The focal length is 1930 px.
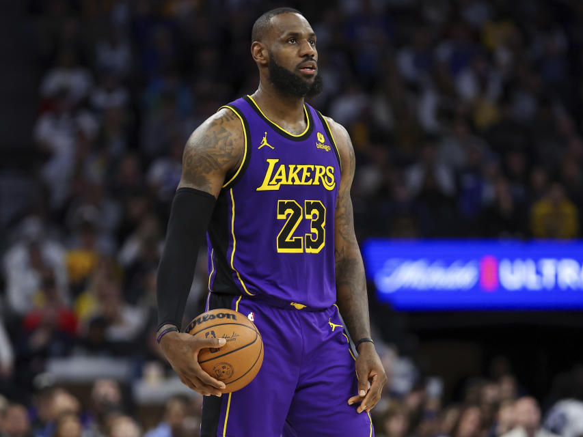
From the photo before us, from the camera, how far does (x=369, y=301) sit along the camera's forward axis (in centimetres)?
2103

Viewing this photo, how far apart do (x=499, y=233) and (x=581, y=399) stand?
295 cm

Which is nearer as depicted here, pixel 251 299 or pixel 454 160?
pixel 251 299

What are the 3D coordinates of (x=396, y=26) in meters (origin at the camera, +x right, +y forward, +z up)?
(1.58, 28.91, 2.87)

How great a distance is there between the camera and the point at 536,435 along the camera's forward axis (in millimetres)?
15923

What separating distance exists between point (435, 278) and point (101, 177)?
4256 millimetres

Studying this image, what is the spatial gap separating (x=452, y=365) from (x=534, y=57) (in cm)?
626

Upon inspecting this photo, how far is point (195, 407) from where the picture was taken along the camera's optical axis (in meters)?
15.9

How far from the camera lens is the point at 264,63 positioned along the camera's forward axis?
757 cm

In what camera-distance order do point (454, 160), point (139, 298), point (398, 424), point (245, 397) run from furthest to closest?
point (454, 160), point (139, 298), point (398, 424), point (245, 397)

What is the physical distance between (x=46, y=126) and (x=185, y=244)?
18321 mm

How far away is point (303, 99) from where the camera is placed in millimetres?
7625

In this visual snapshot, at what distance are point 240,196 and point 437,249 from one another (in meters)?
15.2

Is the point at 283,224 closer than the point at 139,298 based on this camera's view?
Yes

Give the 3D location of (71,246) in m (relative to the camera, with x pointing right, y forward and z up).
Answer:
(-2.57, 22.55, -0.33)

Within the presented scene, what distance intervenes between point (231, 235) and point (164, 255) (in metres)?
0.37

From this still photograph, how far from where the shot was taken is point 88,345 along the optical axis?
1881 cm

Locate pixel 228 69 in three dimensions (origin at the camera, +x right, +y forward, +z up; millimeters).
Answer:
(-851, 26163, 2012)

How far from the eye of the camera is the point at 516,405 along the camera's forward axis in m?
16.0

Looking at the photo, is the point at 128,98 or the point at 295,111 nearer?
the point at 295,111

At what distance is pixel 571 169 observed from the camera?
25238mm

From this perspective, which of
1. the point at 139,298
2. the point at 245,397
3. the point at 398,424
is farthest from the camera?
the point at 139,298

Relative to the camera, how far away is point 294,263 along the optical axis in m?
7.29
